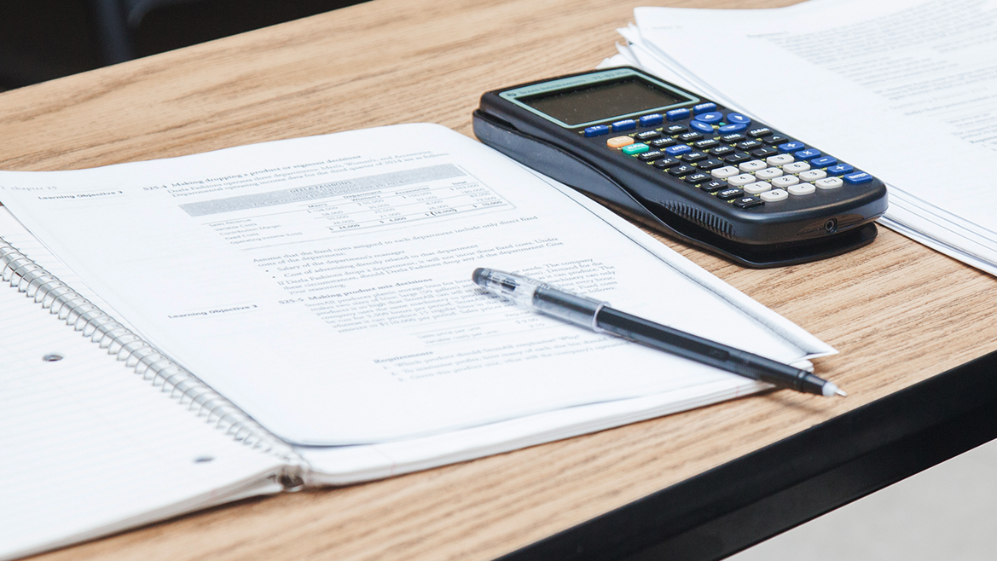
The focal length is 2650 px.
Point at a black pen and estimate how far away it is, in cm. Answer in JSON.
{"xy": [643, 332], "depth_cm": 85.3}
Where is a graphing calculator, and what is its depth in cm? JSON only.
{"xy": [686, 166], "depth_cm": 93.9}
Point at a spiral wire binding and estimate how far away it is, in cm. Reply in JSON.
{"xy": [118, 339], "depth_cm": 82.7}
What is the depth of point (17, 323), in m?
0.836
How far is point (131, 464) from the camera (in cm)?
77.6
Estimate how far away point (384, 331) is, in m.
0.847
